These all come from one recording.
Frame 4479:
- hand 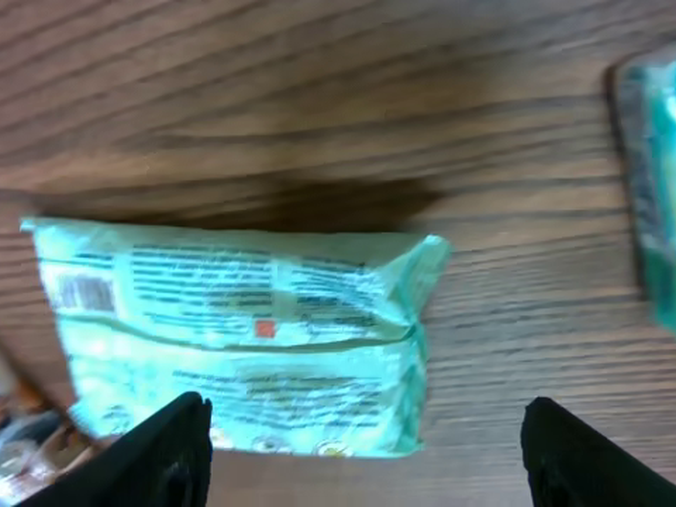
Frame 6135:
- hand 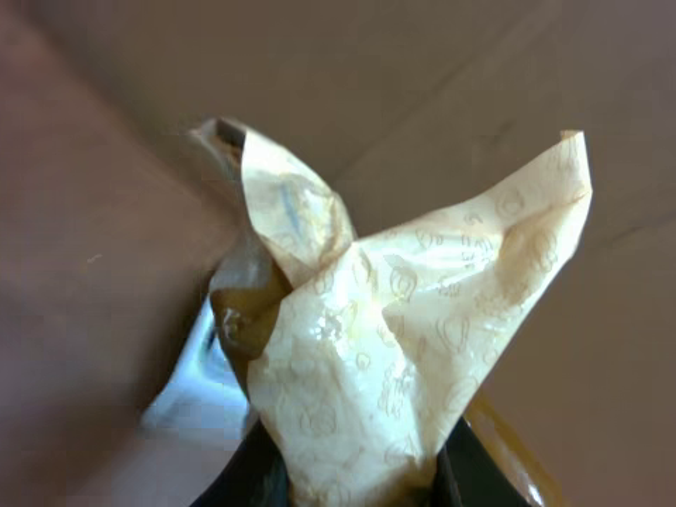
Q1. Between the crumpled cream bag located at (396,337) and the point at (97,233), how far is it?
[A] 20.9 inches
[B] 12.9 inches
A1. [B]

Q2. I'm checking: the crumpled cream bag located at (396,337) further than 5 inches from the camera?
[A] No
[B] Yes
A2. [A]

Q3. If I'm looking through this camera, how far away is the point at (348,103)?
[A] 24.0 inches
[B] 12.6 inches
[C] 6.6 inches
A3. [B]

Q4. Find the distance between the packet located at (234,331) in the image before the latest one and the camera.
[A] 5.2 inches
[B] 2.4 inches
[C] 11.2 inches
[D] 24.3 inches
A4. [A]

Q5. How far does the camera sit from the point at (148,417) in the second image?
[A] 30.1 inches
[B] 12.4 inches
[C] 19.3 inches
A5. [B]

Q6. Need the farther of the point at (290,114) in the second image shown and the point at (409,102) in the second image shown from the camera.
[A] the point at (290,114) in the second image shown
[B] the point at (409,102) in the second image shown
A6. [A]

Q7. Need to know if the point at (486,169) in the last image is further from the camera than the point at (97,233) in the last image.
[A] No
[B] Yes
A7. [A]

